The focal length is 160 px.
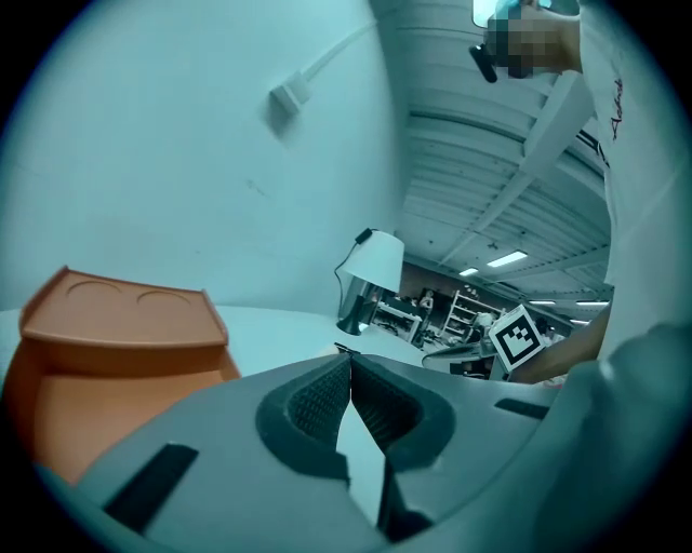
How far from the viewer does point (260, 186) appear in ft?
1.18

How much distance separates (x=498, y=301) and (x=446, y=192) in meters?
3.62

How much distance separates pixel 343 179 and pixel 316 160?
206 millimetres

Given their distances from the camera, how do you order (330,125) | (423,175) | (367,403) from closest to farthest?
(367,403), (330,125), (423,175)

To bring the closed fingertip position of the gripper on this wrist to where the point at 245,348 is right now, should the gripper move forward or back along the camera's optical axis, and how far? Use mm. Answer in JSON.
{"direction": "forward", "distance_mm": 151}

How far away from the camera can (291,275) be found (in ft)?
1.93

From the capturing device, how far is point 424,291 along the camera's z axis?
173.94 inches

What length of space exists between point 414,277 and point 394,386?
4953mm

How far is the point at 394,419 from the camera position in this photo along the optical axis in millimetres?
63

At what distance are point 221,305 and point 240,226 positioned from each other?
21.0 centimetres

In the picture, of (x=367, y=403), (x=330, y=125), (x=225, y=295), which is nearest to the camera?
(x=367, y=403)

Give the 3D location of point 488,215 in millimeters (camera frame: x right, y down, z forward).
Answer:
(2089, -861, 1934)

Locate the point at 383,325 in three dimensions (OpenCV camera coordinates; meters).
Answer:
(1.046, 1.581, 4.704)

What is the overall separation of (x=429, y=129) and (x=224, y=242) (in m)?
1.80

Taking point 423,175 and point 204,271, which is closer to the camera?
point 204,271

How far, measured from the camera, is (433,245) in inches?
167.48

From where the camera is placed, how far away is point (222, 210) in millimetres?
297

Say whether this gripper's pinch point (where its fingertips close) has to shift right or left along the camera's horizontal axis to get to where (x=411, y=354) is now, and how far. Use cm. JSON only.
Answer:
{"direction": "right", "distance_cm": 22.3}

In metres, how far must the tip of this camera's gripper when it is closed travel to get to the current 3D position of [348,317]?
0.48

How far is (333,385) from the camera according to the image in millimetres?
83

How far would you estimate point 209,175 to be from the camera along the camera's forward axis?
242mm

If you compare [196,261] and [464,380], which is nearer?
[464,380]

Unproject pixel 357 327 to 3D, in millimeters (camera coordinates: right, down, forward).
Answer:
(33, 199, 575)

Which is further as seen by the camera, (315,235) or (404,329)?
(404,329)

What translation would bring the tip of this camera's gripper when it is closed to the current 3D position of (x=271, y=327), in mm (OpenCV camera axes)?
(-200, 85, 269)

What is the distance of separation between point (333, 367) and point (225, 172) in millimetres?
414

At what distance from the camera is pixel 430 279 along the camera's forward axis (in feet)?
14.70
